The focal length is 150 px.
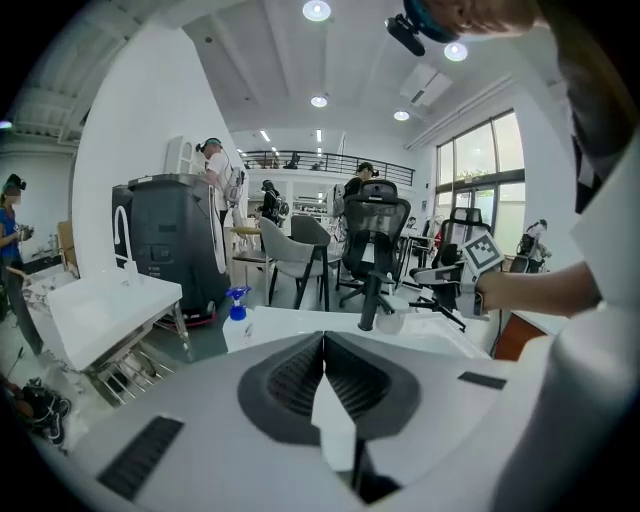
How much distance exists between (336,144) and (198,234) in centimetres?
635.7

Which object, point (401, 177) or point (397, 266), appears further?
point (401, 177)

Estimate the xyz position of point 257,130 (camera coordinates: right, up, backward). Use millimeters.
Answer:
(-2513, 5106, -4740)

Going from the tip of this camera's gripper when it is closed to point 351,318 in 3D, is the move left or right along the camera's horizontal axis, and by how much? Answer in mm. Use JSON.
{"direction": "right", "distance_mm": 94}

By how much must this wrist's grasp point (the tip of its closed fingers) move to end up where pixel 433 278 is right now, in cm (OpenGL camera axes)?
(23.7, 0.8, -17.1)

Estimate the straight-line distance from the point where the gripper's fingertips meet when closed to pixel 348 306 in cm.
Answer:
142.8

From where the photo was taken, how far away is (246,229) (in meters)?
1.07

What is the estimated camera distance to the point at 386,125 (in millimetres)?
4405

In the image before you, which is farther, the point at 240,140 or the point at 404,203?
the point at 240,140

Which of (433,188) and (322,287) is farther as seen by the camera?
(433,188)

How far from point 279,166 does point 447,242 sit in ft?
20.55

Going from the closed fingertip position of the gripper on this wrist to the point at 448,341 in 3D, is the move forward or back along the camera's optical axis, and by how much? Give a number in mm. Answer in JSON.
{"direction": "forward", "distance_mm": 242}

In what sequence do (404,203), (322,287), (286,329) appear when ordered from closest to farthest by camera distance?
(286,329) → (404,203) → (322,287)

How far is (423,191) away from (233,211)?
5.97 meters

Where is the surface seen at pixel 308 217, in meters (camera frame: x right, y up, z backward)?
(-0.097, 0.333, -1.228)

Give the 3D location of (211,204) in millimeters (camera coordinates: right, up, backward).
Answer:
(-844, 412, -990)

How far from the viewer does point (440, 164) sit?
4089mm

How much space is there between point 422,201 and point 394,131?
301.5 centimetres

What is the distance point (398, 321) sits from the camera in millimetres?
385

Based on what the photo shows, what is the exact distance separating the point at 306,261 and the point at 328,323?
530 mm

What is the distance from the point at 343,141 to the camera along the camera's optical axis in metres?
5.04

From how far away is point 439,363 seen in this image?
0.176 ft

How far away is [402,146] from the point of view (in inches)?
189.14

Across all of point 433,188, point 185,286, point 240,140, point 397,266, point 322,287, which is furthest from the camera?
point 240,140

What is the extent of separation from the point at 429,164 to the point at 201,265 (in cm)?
679.5

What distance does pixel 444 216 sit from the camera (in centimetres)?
408.5

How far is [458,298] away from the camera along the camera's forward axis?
23.6 centimetres
